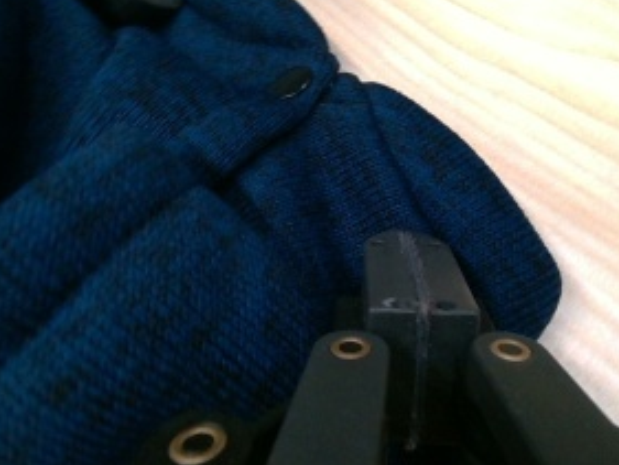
Find the real distance, not the image one, between the dark snap button at pixel [296, 80] and point [565, 29]. (in mm) Number only.
94

Find the real distance, not the image one, between point [397, 214] and point [518, 199]. (in mm) Number only.
47

Find the real distance, not the image one, between point [404, 258] and point [483, 413]. (in mm) Number only.
31

Find the real distance, not the image one, between point [461, 117] and point [25, 426]. (in mm) Number only.
122

Which object, point [461, 117] or point [483, 413], has more distance to the camera?
point [461, 117]

Point [397, 214] is how far from the camera, in mm? Number only.
95

Depth to the dark snap button at pixel [296, 80], please. (in mm) Number only.
108

Quick one: depth of point [518, 199], in mm? Number only.
123

